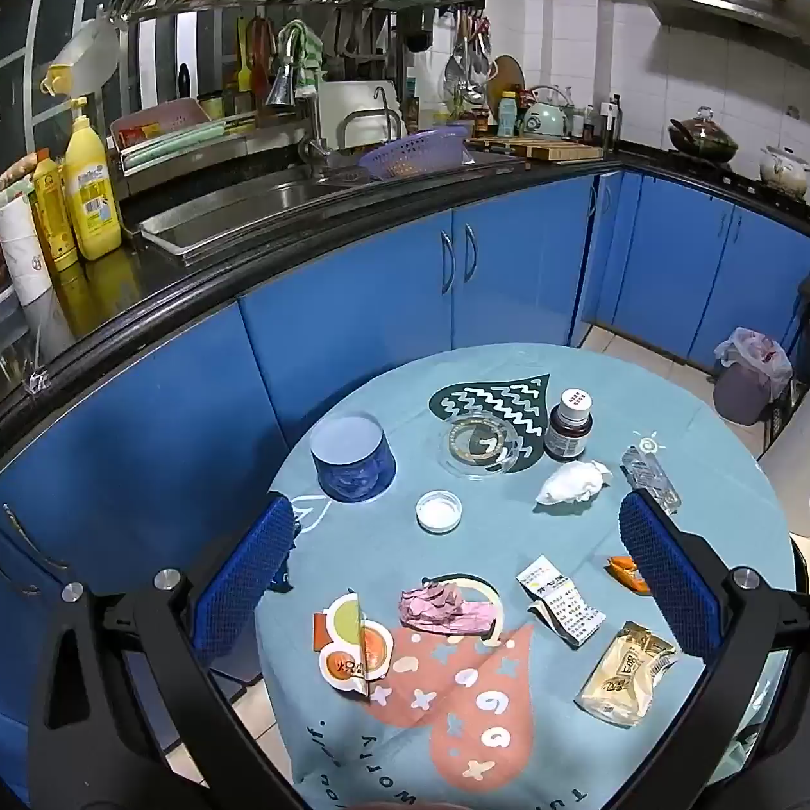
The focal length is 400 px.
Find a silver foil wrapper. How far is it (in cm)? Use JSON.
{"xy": [651, 478], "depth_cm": 37.2}
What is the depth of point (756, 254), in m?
1.100
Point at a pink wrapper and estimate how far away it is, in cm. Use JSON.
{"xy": [445, 608], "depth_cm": 26.0}
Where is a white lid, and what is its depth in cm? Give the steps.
Pixel: (438, 510)
Endpoints: (415, 512), (462, 512)
Apparent size = 462 - 415 = 47 px
Real size ≈ 4.2 cm
Distance from the camera = focal length * real size / apparent size = 400 * 4.2 / 47 = 35.7 cm
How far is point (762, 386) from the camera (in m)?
1.126
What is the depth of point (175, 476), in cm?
35.8
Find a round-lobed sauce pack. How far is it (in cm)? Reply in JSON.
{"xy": [352, 647], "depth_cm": 21.7}
